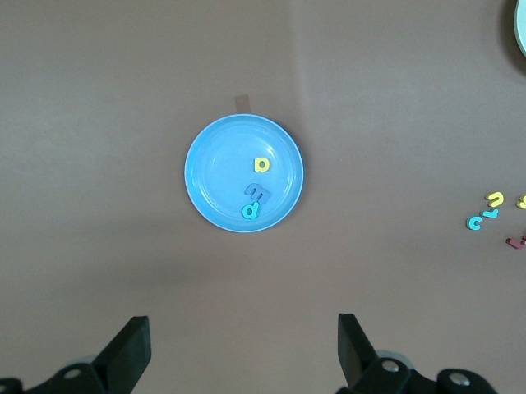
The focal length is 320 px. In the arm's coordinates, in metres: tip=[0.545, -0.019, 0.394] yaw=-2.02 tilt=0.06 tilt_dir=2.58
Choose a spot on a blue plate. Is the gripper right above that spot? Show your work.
Blue plate: at (219, 166)
Going straight down, the gripper lands at: (261, 202)
Error right in the picture ≈ -0.069 m
Error up in the picture ≈ 0.065 m
Picture right, in the arm's axes = (cos(yaw), sin(yaw)) = (cos(-2.02), sin(-2.02)) = (-0.434, -0.901)
Picture up, in the arm's axes = (-sin(yaw), cos(yaw)) = (0.901, -0.434)
Move = error right · picture right + error up · picture up = -0.069 · (-0.434, -0.901) + 0.065 · (0.901, -0.434) = (0.089, 0.034) m
Target = tip + move = (0.545, -0.019) + (0.089, 0.034) = (0.634, 0.015) m
Distance to move = √(0.089² + 0.034²) = 0.095 m
Lined up (within 0.02 m)? 0.095 ≥ 0.02, so no
